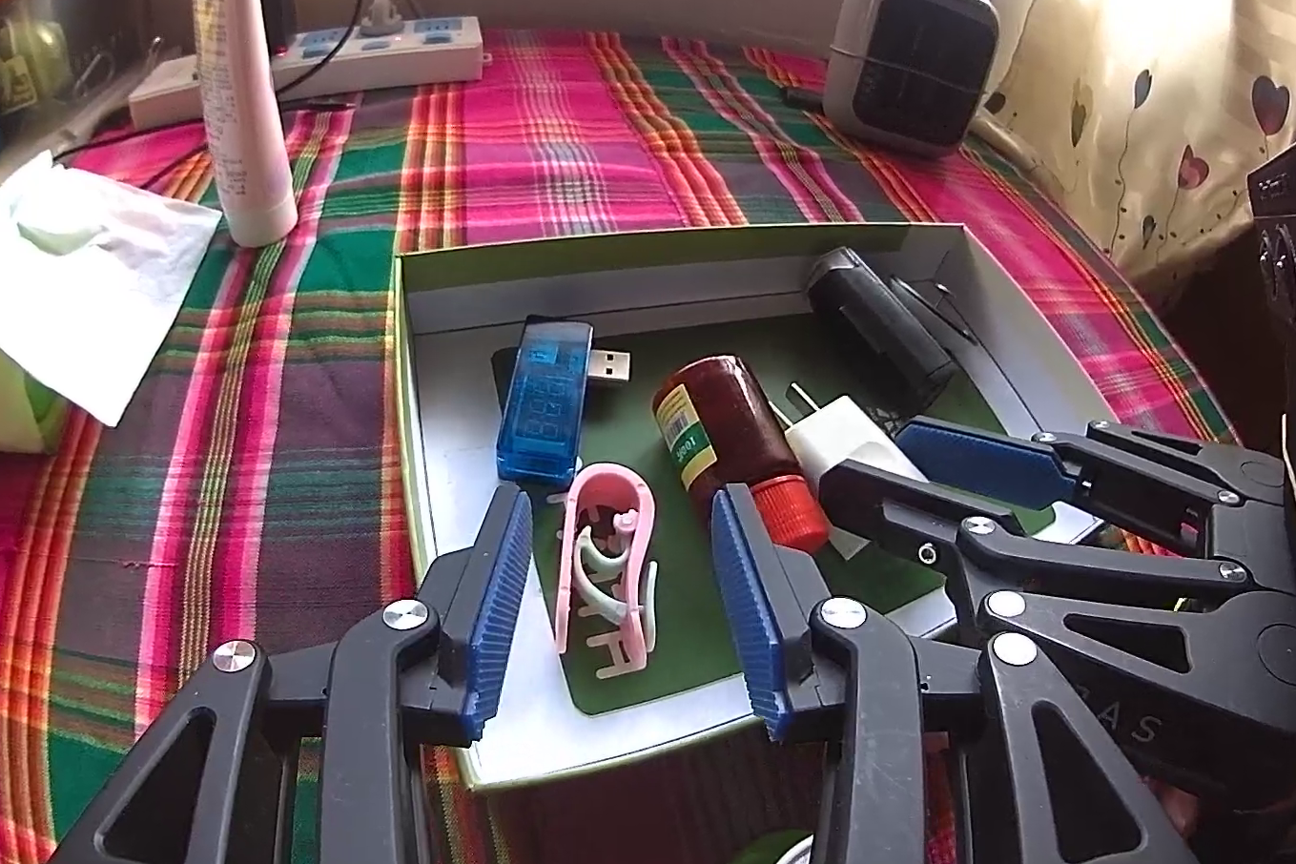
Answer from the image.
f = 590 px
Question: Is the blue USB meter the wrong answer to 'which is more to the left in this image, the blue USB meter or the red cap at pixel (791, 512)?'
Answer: No.

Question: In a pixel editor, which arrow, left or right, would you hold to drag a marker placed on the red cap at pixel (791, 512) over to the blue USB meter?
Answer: Left.

